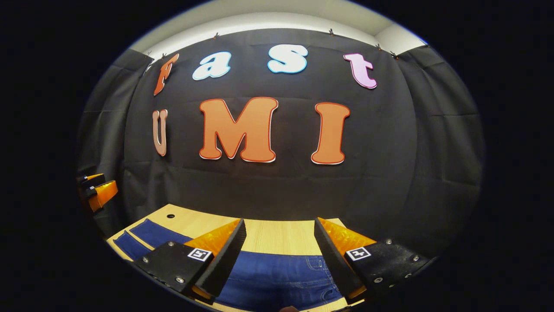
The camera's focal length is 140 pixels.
camera range to the black cloth wall near (390, 173):
576 mm
distance camera to the wooden table near (277, 234):
570 mm
the surface at (278, 227) depth from viewpoint:
630 mm
depth at the surface at (325, 128):
561 mm
the surface at (177, 159) distance from lens:
588 mm
